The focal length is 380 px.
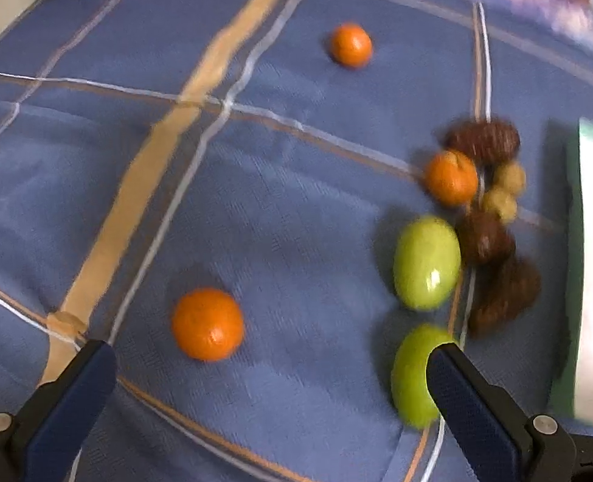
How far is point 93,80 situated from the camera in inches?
11.63

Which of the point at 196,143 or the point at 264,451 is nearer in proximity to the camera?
the point at 264,451

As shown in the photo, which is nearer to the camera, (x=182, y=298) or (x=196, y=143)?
(x=182, y=298)

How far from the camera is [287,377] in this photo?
0.19 m

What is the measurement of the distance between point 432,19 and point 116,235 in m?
0.35

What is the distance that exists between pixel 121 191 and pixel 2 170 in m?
0.15

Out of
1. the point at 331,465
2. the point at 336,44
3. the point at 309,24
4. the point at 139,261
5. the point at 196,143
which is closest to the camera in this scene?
the point at 331,465

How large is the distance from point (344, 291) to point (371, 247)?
3.2 cm

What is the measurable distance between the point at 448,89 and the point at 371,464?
0.28 m

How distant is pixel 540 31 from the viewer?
31.5 centimetres

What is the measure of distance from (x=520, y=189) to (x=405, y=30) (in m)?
0.19

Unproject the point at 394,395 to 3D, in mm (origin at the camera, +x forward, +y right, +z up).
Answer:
(184, 53, -83)

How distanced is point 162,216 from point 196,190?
2.9cm

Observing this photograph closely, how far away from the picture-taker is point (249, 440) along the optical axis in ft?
0.59

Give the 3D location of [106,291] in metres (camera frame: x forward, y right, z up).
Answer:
(0.214, -0.120, -0.033)

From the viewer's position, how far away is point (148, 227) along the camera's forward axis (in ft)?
0.76

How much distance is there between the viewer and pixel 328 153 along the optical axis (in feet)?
0.82

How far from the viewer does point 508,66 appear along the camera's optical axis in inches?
11.23

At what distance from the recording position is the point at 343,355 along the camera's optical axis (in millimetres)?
198

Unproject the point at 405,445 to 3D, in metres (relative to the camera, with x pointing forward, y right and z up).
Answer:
(0.176, 0.061, -0.111)

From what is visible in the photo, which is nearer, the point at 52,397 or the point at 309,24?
the point at 52,397

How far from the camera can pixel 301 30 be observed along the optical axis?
0.30m

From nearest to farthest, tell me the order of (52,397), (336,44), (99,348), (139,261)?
(52,397) < (99,348) < (139,261) < (336,44)
